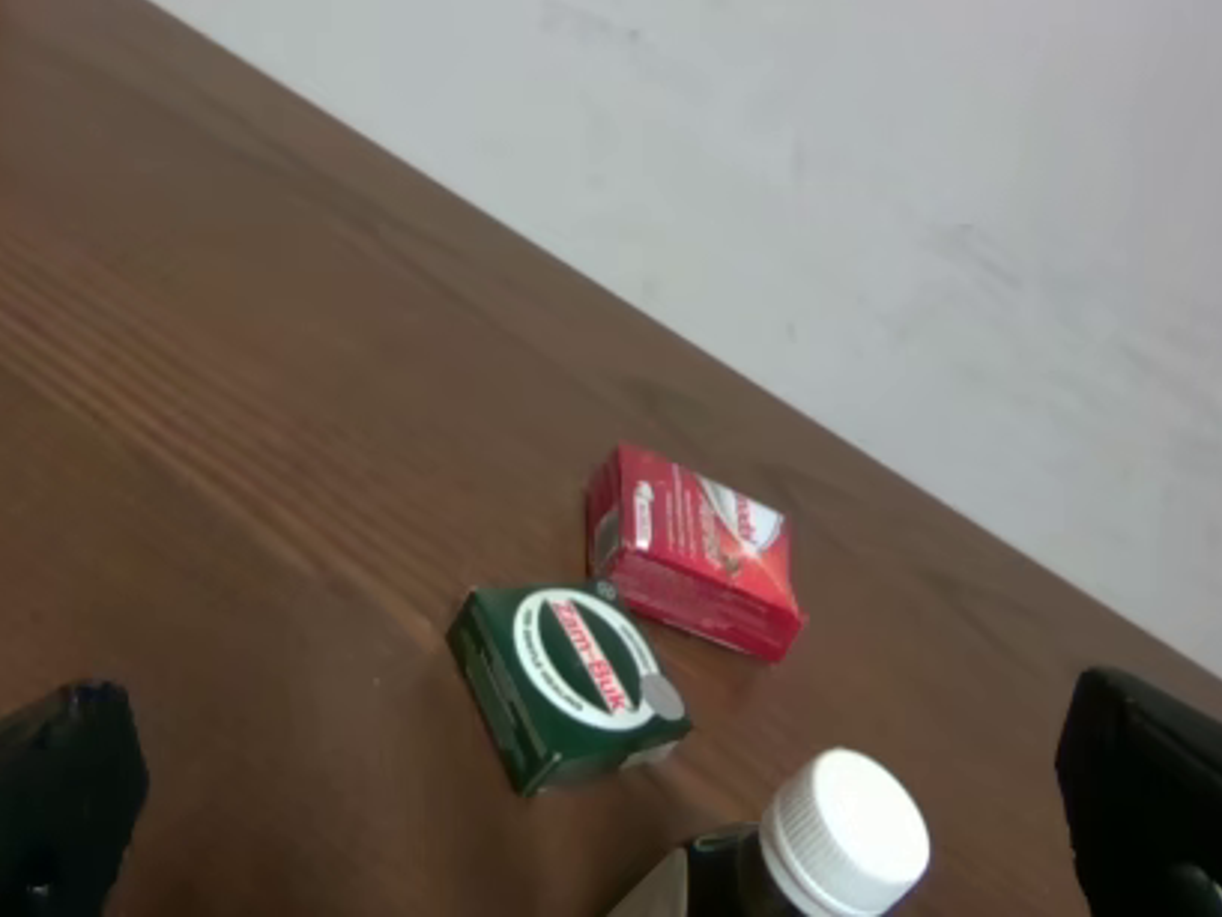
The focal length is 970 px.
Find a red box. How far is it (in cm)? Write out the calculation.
Pixel: (685, 539)
Endpoints: (587, 505), (795, 603)
Size in the image = sqrt((795 - 587)**2 + (603 - 505)**2) = 230 px
Actual size ~ 9.4 cm
Depth = focal length * actual size / size in the image = 970 * 9.4 / 230 = 39.6 cm
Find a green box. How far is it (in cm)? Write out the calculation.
Pixel: (581, 706)
Endpoints: (527, 588), (608, 768)
Size in the image = sqrt((608 - 527)**2 + (768 - 588)**2) = 197 px
Actual size ~ 6.2 cm
Depth = focal length * actual size / size in the image = 970 * 6.2 / 197 = 30.5 cm
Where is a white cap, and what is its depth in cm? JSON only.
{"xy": [847, 837], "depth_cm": 19.2}
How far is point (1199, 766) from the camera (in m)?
0.074
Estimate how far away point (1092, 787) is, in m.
0.090
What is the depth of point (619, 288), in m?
0.638
